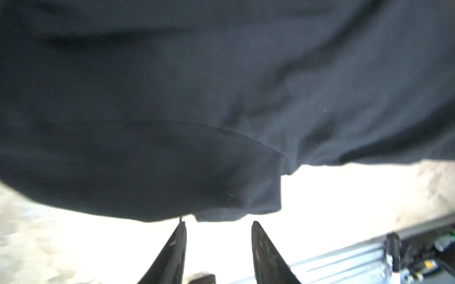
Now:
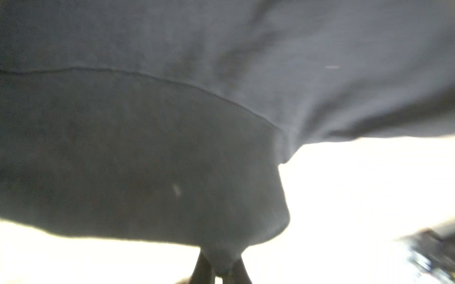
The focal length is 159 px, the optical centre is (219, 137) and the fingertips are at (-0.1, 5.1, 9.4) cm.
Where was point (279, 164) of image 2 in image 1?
[283, 175]
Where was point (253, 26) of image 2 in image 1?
[275, 89]
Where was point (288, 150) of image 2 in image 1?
[290, 167]
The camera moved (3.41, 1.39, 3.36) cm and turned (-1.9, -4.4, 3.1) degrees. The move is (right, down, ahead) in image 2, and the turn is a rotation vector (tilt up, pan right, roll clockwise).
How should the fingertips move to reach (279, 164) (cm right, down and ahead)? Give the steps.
Same point in image 1: (283, 175)
Lens distortion: small
Without the rotation = (283, 175) rotated by (1.9, 4.4, -3.1) degrees = (299, 167)
Disparity in x = 299 - 279 = 20 px
Pixels from centre = 299 - 219 = 80 px
Depth = (focal length · move right - pixels from centre · move ahead) / disparity = (159 · 3.41 - 80 · 3.36) / 20 = (542.19 - 268.8) / 20 = 273.39 / 20 = 13.7 cm
Right of the camera = (x - centre x) · depth / focal length = (279 - 219) · 13.7 / 159 = 5.2 cm
Down from the camera = (y - centre y) · depth / focal length = (164 - 137) · 13.7 / 159 = 2.3 cm
From the fingertips = (right, down, depth) - fingertips = (5.2, 2.3, 13.7) - (-0.1, 5.1, 9.4) = (5.3, -2.8, 4.3) cm
Between the fingers? no
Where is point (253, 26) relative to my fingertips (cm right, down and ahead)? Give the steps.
Same point in image 1: (275, 89)
Lens distortion: small
Without the rotation = (275, 89) rotated by (1.9, 4.4, -3.1) degrees = (287, 78)
Disparity in y = 78 - 26 = 52 px
Pixels from centre = 78 - 137 = -59 px
Depth = (focal length · move down - pixels from centre · move ahead) / disparity = (159 · 1.39 - (-59) · 3.36) / 52 = (221.01 - (-198.24)) / 52 = 419.25 / 52 = 8.1 cm
Right of the camera ≈ 1.7 cm
Down from the camera ≈ -5.3 cm
From the fingertips = (right, down, depth) - fingertips = (1.7, -5.3, 8.1) - (-0.1, 5.1, 9.4) = (1.8, -10.4, -1.3) cm
Between the fingers? no
